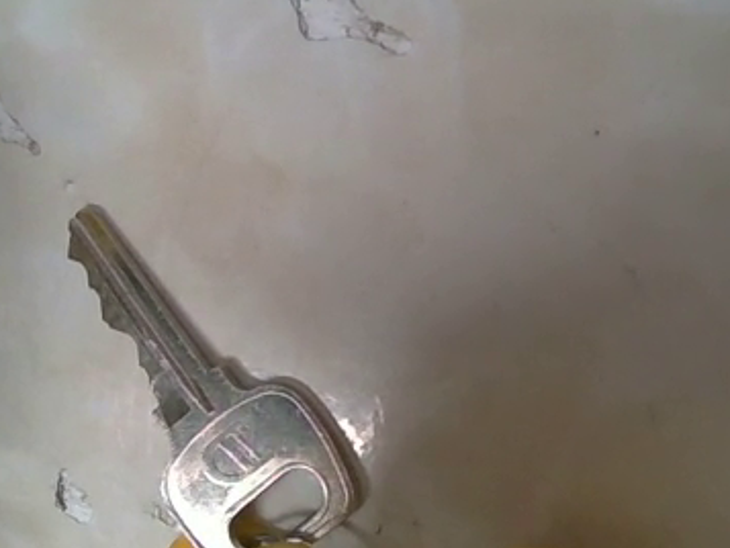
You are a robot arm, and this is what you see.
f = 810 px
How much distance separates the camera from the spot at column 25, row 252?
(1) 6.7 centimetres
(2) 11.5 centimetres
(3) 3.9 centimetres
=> (2)
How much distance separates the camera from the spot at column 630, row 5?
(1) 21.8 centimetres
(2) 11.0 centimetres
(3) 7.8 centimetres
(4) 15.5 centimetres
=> (3)
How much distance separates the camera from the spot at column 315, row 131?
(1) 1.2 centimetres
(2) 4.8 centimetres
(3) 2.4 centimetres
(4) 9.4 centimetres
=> (4)
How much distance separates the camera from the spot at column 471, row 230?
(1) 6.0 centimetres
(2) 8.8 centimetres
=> (2)
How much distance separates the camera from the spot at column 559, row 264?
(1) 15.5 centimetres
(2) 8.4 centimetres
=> (2)
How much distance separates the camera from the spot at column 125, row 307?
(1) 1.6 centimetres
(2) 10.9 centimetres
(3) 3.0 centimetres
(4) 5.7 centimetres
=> (2)
